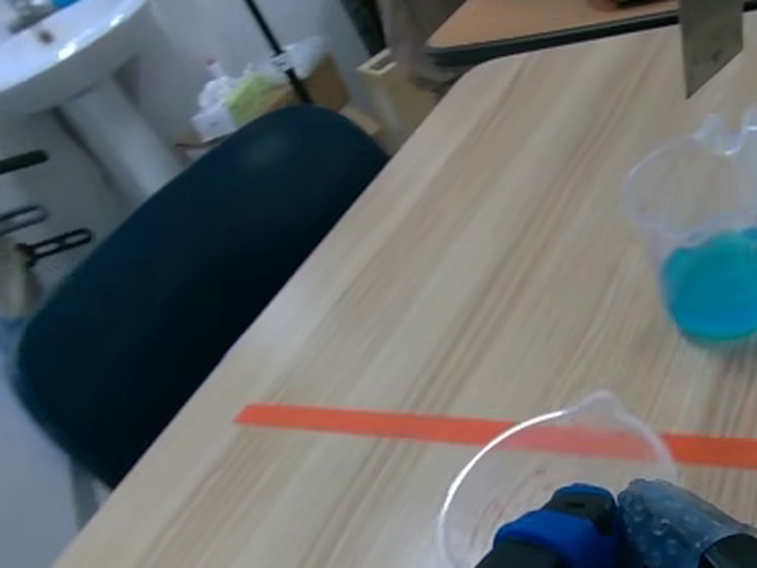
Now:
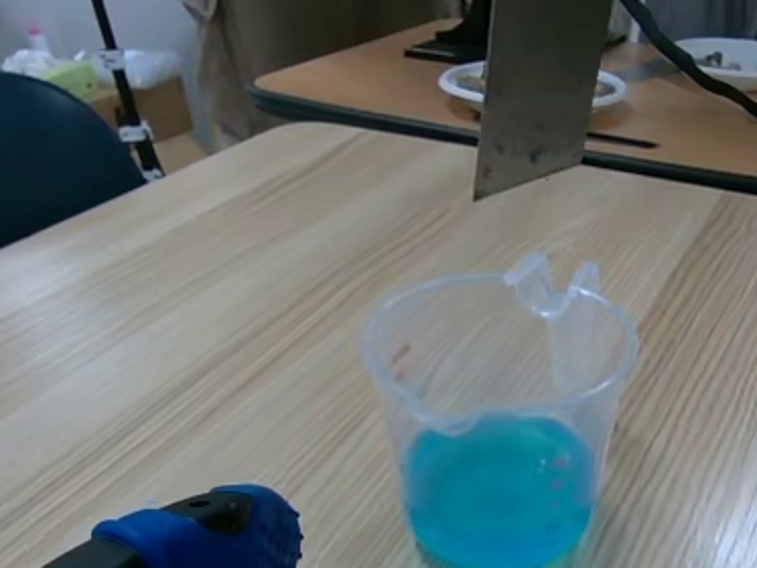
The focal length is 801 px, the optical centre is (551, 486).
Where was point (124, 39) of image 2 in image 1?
[284, 40]
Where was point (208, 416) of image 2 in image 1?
[515, 297]
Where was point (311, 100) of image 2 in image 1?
[482, 41]
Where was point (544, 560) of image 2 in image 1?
out of view
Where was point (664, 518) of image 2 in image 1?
out of view
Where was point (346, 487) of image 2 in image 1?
[622, 313]
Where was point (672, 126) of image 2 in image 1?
out of view
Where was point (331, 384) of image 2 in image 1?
[586, 253]
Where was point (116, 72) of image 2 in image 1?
[288, 71]
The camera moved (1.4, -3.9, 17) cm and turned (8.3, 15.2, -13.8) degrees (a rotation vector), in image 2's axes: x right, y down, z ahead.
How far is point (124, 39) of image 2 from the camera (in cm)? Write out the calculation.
In image 1: (284, 40)
Lens distortion: too large to triangulate
Estimated depth ≈ 192.0 cm
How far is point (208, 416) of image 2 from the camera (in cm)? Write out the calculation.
In image 1: (515, 297)
Lens distortion: small
Without the rotation = (515, 297) rotated by (-8.3, -15.2, 13.8) degrees = (334, 382)
Disparity in x = 334 - 208 = 126 px
Pixels from centre = 334 - 551 = -217 px
Depth = (focal length * move right - pixels from centre * move ahead) / disparity = (801 * 1.4 - (-217) * 17) / 126 = (1121.4 - (-3689)) / 126 = 4810.4 / 126 = 38.2 cm
